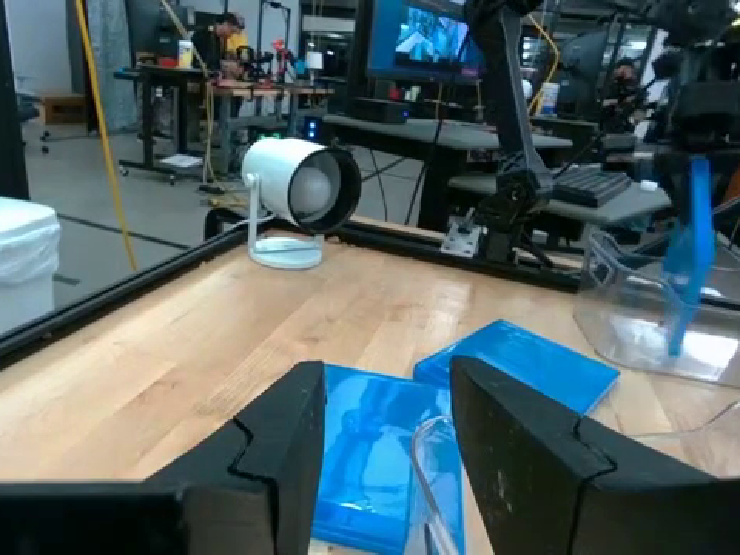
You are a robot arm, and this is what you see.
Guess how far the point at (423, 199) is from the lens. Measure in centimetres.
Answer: 119.5 centimetres
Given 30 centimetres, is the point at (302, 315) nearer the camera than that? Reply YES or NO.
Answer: NO
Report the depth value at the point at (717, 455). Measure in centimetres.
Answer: 42.9 centimetres
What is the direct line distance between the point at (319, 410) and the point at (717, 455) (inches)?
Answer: 18.4 inches
